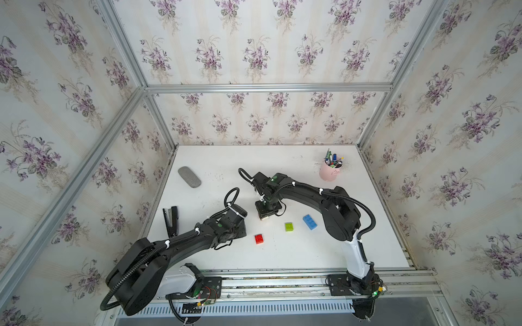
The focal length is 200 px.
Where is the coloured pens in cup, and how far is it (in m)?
(331, 159), 1.027 m
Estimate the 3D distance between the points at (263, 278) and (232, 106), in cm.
82.7
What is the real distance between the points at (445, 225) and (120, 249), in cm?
125.4
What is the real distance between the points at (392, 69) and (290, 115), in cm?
51.5
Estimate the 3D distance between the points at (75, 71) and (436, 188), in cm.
132.5
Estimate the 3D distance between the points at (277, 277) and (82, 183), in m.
0.733
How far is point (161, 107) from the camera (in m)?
1.049
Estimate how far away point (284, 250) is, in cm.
83.2
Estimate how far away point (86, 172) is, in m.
0.612
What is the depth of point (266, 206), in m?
0.790
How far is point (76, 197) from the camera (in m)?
0.575
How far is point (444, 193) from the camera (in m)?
0.734
